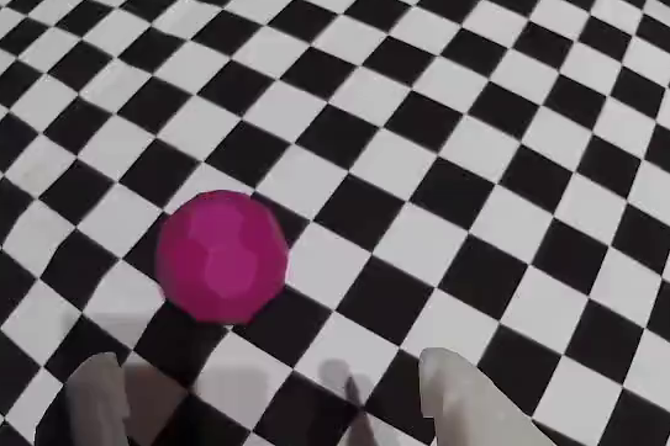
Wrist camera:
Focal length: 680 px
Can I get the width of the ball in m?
approx. 0.033 metres
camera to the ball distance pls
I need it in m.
approx. 0.155 metres
